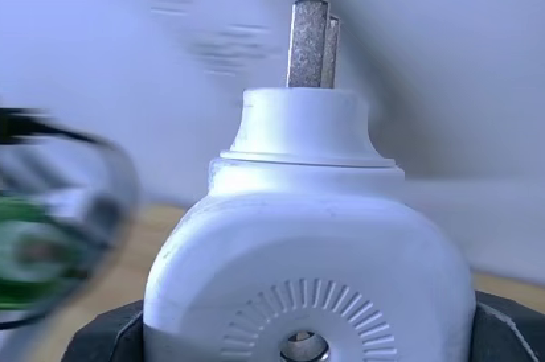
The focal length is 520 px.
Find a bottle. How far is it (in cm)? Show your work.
Pixel: (311, 305)
Edges: (160, 252), (458, 252)
Size in the image = 458 - 160 = 298 px
Actual size: about 5.0 cm
Depth = focal length * actual size / size in the image = 520 * 5.0 / 298 = 8.7 cm
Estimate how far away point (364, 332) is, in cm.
8.6
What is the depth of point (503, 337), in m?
0.079
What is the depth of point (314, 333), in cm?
9.0
